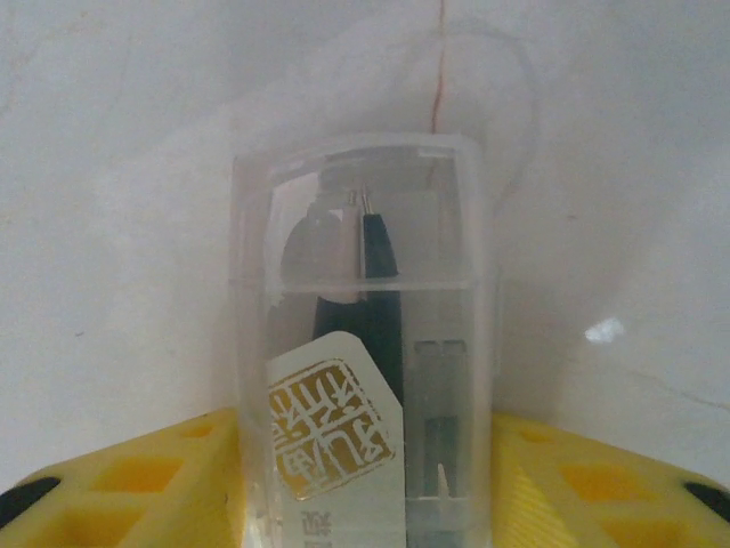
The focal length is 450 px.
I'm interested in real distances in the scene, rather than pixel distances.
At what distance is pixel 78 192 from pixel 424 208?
0.067 m

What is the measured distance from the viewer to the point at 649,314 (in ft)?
0.272

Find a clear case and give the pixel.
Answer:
[363, 263]

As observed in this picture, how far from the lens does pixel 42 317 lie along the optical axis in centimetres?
9.4

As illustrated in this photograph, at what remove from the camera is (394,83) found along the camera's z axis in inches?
3.03

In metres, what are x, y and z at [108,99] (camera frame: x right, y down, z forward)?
(-0.047, -0.032, 0.082)

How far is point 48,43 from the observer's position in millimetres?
80

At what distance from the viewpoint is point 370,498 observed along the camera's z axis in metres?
0.079

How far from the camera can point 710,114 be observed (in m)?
0.074

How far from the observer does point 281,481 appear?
7.9 centimetres

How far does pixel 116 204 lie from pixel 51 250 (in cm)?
1.8

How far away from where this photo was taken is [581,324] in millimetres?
84

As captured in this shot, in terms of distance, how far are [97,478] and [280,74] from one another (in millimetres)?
71

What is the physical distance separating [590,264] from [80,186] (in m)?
0.098

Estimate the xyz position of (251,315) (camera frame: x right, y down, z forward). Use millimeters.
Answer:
(-21, 8, 87)
